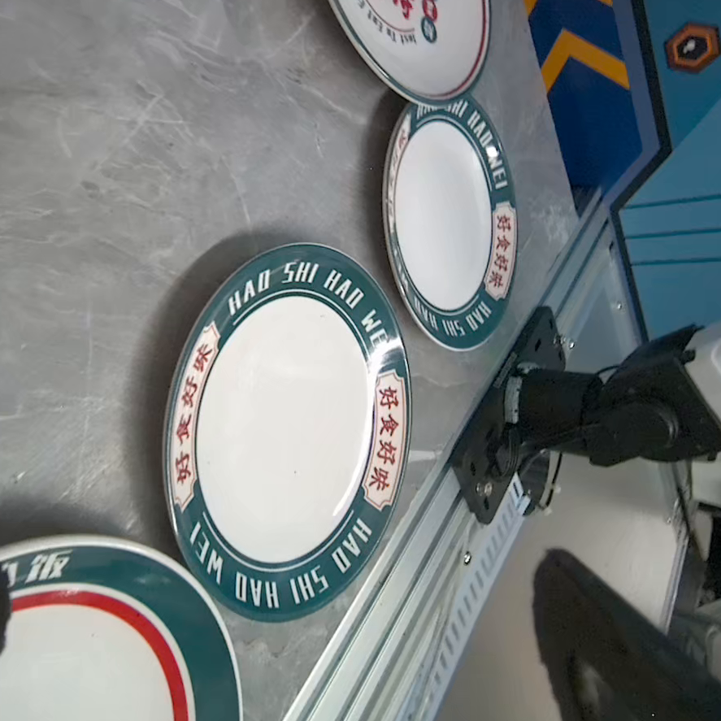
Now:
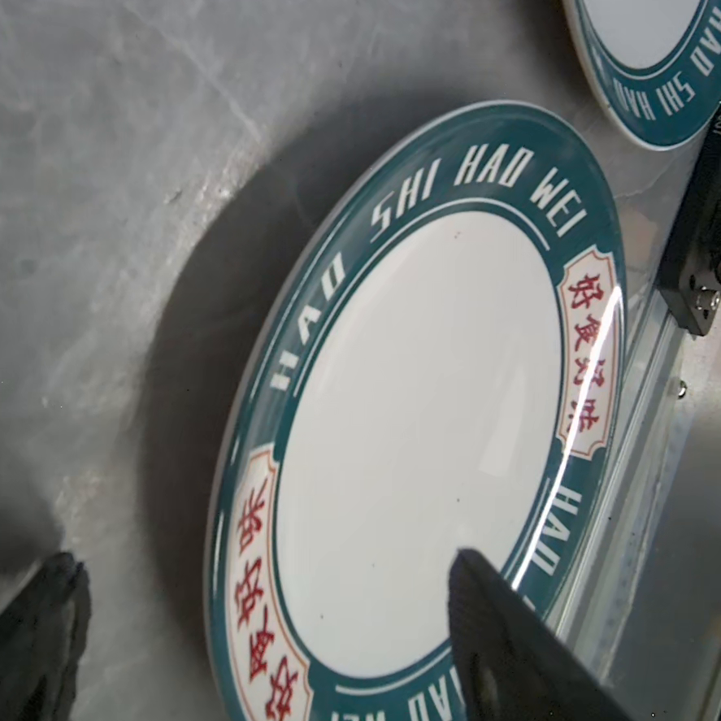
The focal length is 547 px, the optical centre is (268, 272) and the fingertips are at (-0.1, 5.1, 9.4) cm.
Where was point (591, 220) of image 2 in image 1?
[392, 352]
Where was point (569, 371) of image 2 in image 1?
[374, 447]
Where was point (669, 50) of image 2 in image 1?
[453, 308]
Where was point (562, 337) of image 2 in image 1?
[372, 419]
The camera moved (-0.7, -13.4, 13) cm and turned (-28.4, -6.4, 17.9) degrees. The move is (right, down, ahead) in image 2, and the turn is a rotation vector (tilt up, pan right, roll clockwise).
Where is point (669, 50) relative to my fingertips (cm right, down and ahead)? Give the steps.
Match in image 1: (453, 308)
Lens distortion: small
With the camera's turn undone = (453, 308) rotated by (28.4, 6.4, -17.9) degrees = (509, -65)
Shift in x = 509 − 669 = -160 px
Pixels from centre = 509 − 268 = 241 px
Depth = (focal length × move right − pixels from centre × move ahead) / shift = (547 × (-0.7) − 241 × 13) / (-160) = (-382.9 − 3133) / (-160) = -3515.9 / (-160) = 22.0 cm
Right of the camera ≈ 16.2 cm
Down from the camera ≈ -8.3 cm
From the fingertips = (right, down, depth) − fingertips = (16.2, -8.3, 22.0) − (-0.1, 5.1, 9.4) = (16.3, -13.4, 12.6) cm
Would the fingertips close on that exact spot? no
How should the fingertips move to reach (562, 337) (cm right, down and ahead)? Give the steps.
Match in image 1: (372, 419)
Lens distortion: small
With the camera's turn undone = (372, 419) rotated by (28.4, 6.4, -17.9) degrees = (437, 95)
Shift in y = 95 − 337 = -242 px
Pixels from centre = 95 − 272 = -177 px
Depth = (focal length × move down − pixels from centre × move ahead) / shift = (547 × (-13.4) − (-177) × 13) / (-242) = (-7329.8 − (-2301)) / (-242) = -5028.8 / (-242) = 20.8 cm
Right of the camera ≈ 11.3 cm
Down from the camera ≈ 2.3 cm
From the fingertips = (right, down, depth) − fingertips = (11.3, 2.3, 20.8) − (-0.1, 5.1, 9.4) = (11.4, -2.8, 11.4) cm
Would the fingertips close on that exact spot? no
